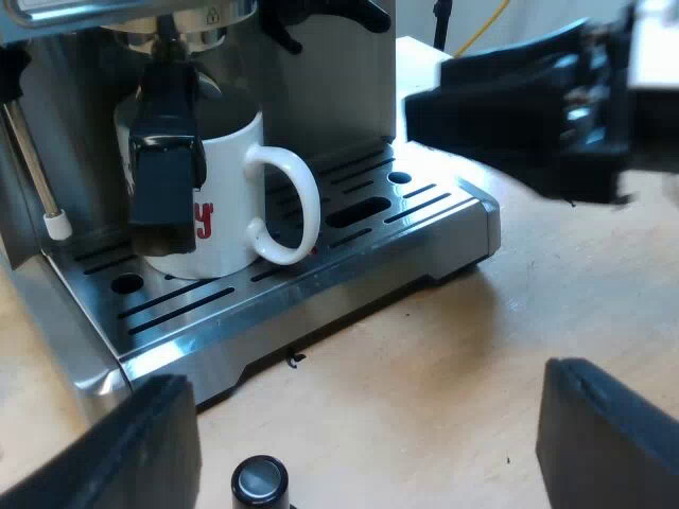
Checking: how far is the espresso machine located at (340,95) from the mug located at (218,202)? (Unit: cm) about 17.4 cm
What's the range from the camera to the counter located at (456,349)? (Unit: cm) about 43.8 cm
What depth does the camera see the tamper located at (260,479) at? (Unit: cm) about 27.7 cm
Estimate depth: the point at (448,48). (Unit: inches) about 65.4 in
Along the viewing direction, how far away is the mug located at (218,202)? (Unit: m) about 0.358 m
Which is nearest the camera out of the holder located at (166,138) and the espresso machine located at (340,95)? the holder
